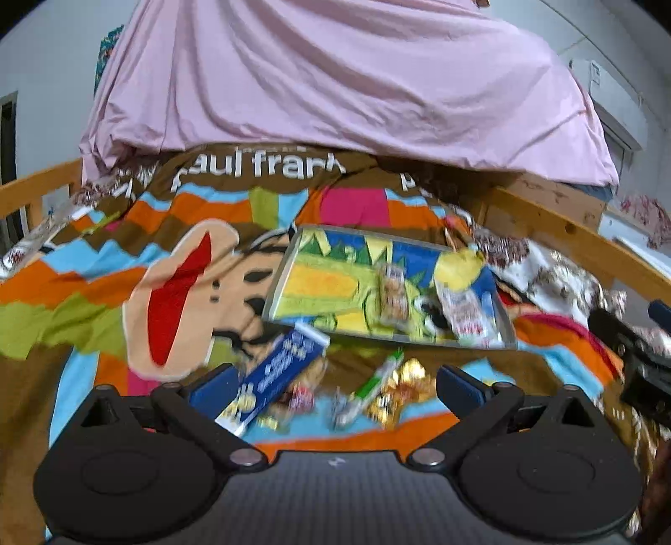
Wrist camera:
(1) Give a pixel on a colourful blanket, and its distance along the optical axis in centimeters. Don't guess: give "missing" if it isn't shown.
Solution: (168,235), 43.2 cm
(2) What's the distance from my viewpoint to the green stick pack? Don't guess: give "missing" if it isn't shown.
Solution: 32.6 cm
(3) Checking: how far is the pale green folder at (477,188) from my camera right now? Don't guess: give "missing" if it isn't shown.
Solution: missing
